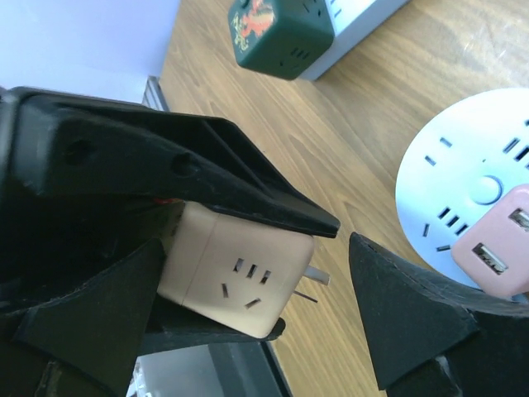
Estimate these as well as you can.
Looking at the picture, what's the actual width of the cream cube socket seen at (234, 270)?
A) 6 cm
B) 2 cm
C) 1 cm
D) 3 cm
A) 6 cm
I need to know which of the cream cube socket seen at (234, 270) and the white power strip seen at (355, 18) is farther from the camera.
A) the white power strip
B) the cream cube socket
A) the white power strip
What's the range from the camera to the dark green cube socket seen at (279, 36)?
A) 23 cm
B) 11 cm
A) 23 cm
